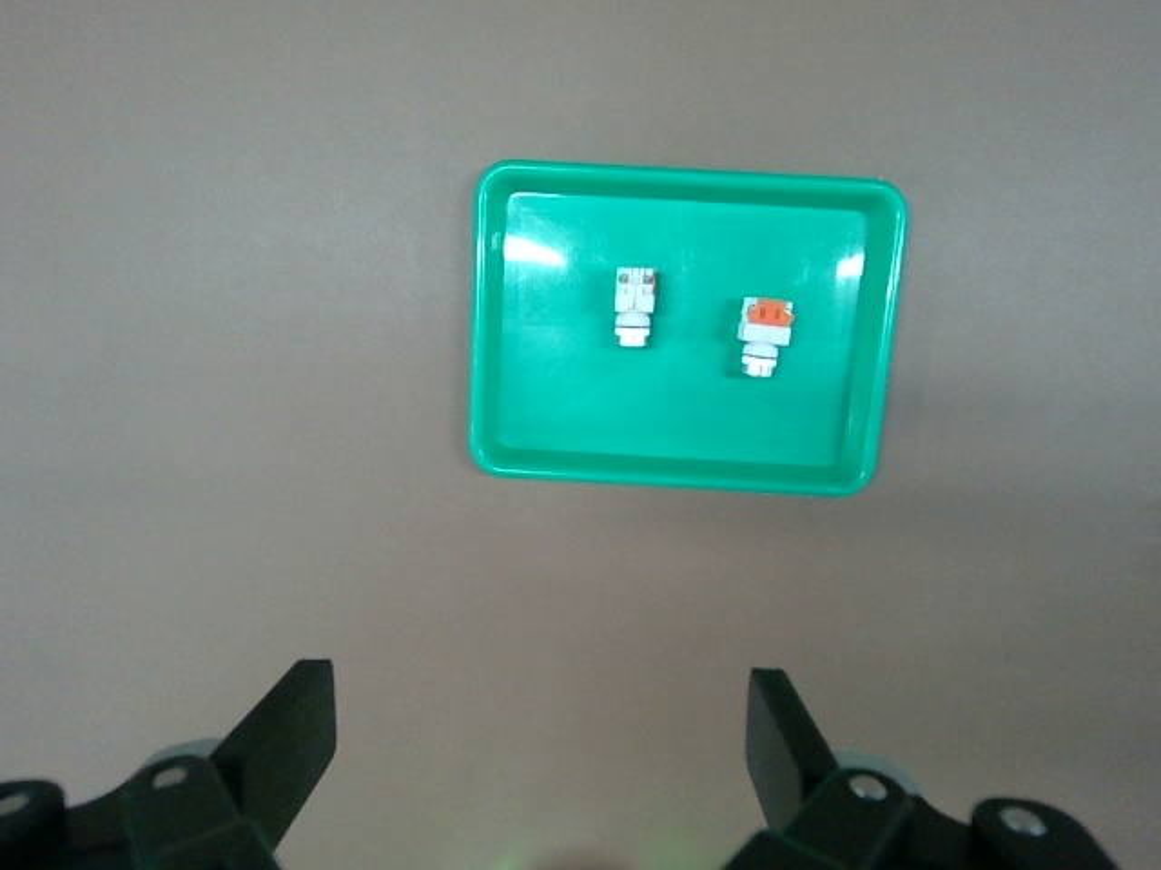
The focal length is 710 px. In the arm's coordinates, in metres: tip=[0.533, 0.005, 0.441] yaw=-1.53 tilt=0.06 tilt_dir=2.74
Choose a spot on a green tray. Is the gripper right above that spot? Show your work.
Green tray: pixel (570, 406)
Spot straight below the gripper: (587, 443)
Gap right in the picture ≈ -0.014 m
Gap up in the picture ≈ 0.033 m
Picture right, in the arm's axes = (cos(yaw), sin(yaw)) = (cos(-1.53), sin(-1.53)) = (0.041, -0.999)
Picture up, in the arm's axes = (-sin(yaw), cos(yaw)) = (0.999, 0.041)
Move = gap right · picture right + gap up · picture up = -0.014 · (0.041, -0.999) + 0.033 · (0.999, 0.041) = (0.032, 0.015) m
Target = tip + move = (0.533, 0.005) + (0.032, 0.015) = (0.565, 0.020) m
Distance to move = √(0.032² + 0.015²) = 0.035 m
Lined up (within 0.02 m)? 0.035 ≥ 0.02, so no
